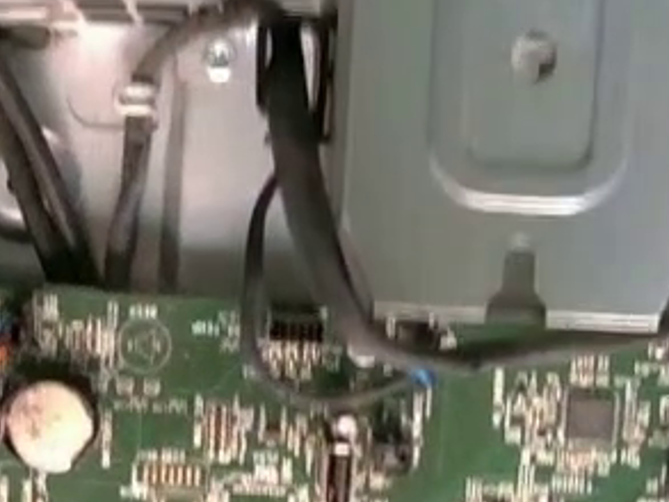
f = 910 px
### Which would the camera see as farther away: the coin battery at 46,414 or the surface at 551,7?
the coin battery at 46,414

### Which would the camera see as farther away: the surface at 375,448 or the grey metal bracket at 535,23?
the surface at 375,448

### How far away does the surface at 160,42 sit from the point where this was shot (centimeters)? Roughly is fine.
20 centimeters

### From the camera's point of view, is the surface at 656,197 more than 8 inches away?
no

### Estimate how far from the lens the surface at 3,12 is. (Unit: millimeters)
191 millimeters

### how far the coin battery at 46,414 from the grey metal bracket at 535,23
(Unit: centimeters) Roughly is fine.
13 centimeters

